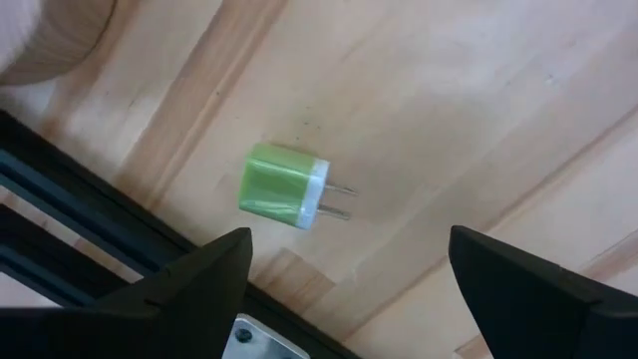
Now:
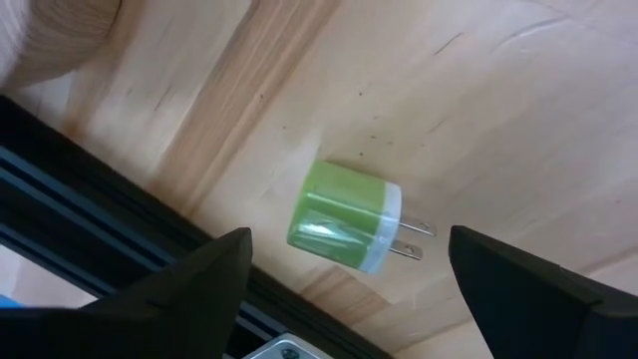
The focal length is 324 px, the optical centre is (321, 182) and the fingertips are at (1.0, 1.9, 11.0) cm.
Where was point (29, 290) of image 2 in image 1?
out of view
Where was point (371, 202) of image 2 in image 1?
[303, 166]
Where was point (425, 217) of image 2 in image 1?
[349, 184]
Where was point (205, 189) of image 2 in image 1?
[169, 180]
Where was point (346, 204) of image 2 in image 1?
[283, 166]
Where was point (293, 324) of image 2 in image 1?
[248, 306]
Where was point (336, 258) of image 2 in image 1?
[277, 215]
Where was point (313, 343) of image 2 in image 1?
[266, 323]
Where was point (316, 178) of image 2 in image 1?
[259, 149]
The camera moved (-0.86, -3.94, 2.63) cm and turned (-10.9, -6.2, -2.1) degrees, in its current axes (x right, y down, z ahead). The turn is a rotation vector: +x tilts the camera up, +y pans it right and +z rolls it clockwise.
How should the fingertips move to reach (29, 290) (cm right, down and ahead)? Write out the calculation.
Match in image 1: out of view, so can't triangulate
Estimated depth: about 23.4 cm
Right of the camera: about -21.4 cm
Down from the camera: about 7.9 cm
Offset = (right, down, depth) - fingertips = (-21.4, 7.9, 23.4) - (1.0, 1.9, 11.0) = (-22.4, 6.0, 12.4) cm
Between the fingers? no
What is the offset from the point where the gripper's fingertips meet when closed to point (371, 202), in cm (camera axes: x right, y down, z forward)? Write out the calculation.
Match in image 1: (303, 166)
Lens distortion: small
Without the rotation = (303, 166) rotated by (10.9, 6.2, 2.1) degrees = (340, 103)
Disparity in y = 103 - 202 = -99 px
Pixels from centre = 103 - 182 = -79 px
Depth = (focal length * move down - pixels from centre * move ahead) / disparity = (324 * (-3.94) - (-79) * 2.63) / (-99) = (-1276.56 - (-207.77)) / (-99) = -1068.79 / (-99) = 10.8 cm
Right of the camera = (x - centre x) * depth / focal length = (371 - 321) * 10.8 / 324 = 1.7 cm
Down from the camera = (y - centre y) * depth / focal length = (202 - 182) * 10.8 / 324 = 0.7 cm
Offset = (right, down, depth) - fingertips = (1.7, 0.7, 10.8) - (1.0, 1.9, 11.0) = (0.7, -1.2, -0.2) cm
Between the fingers? maybe
